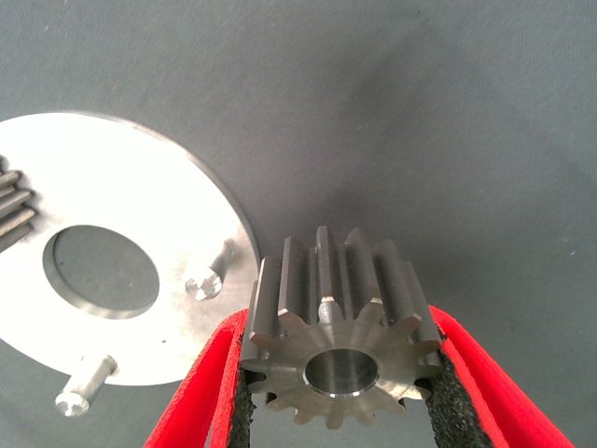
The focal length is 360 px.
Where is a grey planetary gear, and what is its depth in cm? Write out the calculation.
Location: (340, 341)
Edges: (241, 360), (424, 299)
Size in pixels = √((424 − 241)² + (360 − 299)²) = 193 px
Real size ≈ 4.0 cm
Distance = focal length × real size ÷ size in pixels = 360 × 4.0 ÷ 193 = 7.5 cm
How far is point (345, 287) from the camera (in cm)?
7.5
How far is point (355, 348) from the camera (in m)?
0.072
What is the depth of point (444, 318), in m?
0.082
